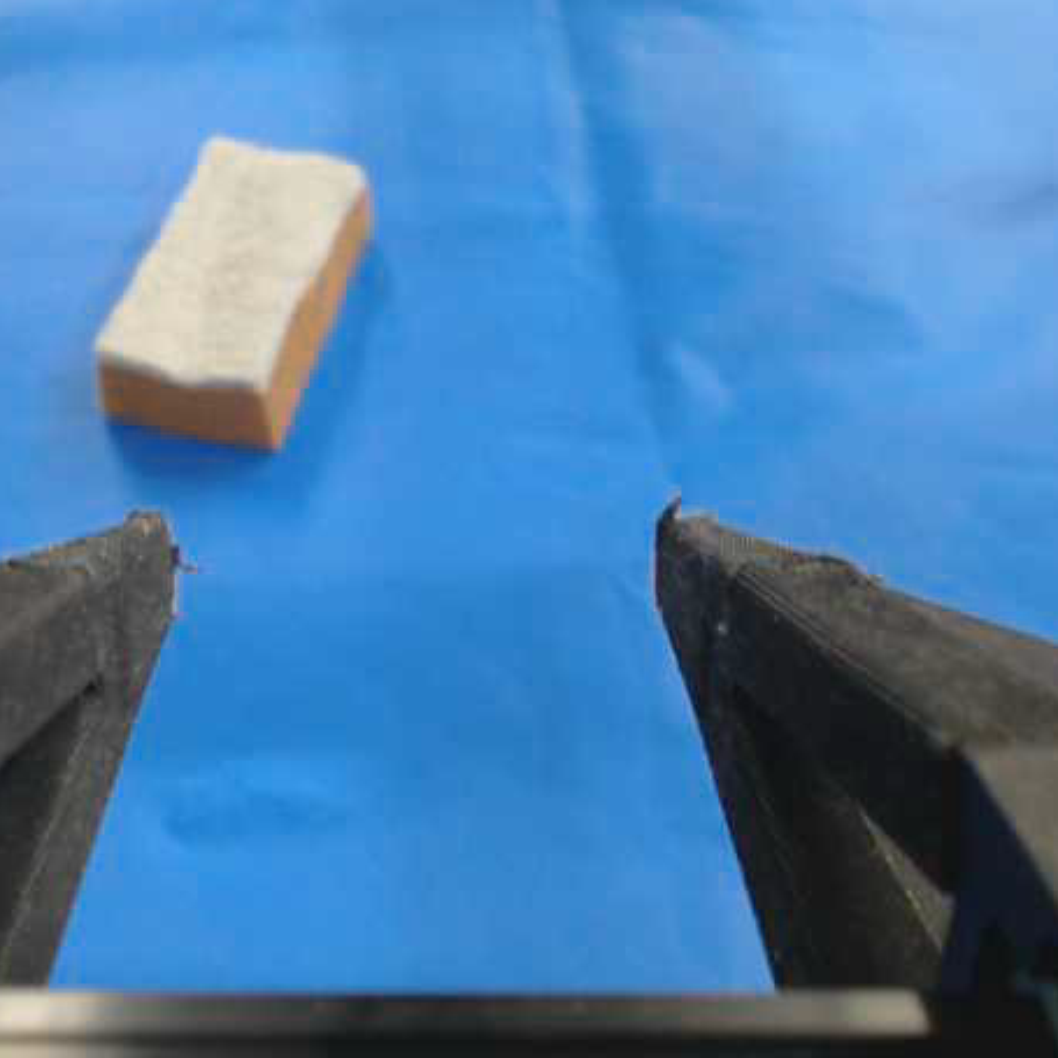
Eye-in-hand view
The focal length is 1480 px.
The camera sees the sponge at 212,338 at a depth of 17 in.
